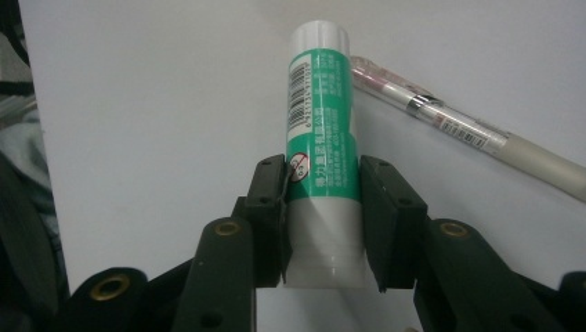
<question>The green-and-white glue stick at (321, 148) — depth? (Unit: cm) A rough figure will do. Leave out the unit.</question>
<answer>10</answer>
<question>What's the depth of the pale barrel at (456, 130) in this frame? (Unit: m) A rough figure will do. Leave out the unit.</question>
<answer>0.13</answer>
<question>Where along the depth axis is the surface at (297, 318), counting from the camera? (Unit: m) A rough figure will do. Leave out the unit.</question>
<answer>0.12</answer>
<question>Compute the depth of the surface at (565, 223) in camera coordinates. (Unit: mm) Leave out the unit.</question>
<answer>118</answer>
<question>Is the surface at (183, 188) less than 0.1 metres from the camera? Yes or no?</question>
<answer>no</answer>
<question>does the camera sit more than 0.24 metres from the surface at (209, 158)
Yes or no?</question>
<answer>no</answer>
